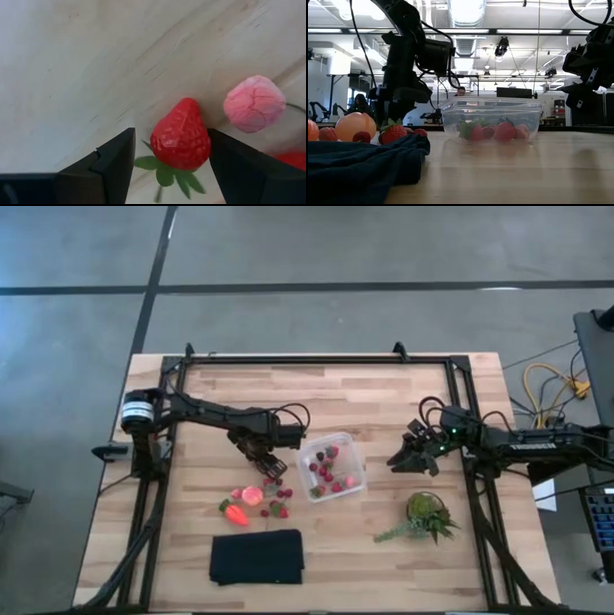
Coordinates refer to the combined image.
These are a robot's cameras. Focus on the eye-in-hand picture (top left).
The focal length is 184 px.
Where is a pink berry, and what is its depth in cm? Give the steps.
Pixel: (253, 104)
Opposite edges: (231, 123), (276, 86)
Size in the image = √((276 − 231)² + (123 − 86)²) = 58 px
True size ≈ 2.8 cm
Depth = focal length × true size / size in the image = 184 × 2.8 / 58 = 8.9 cm
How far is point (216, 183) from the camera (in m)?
0.138
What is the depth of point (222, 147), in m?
0.085
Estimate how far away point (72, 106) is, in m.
0.122
